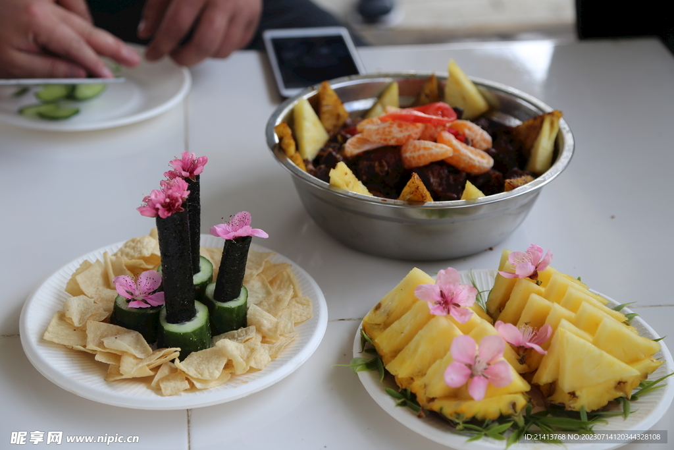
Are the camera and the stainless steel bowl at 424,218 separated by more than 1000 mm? no
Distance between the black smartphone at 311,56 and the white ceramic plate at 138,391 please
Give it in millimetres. 543
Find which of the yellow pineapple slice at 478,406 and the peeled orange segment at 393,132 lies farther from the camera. peeled orange segment
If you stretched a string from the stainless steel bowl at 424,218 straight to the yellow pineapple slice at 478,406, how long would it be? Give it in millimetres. 170
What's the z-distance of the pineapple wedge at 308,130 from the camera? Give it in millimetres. 804
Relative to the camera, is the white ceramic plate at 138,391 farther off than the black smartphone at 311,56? no
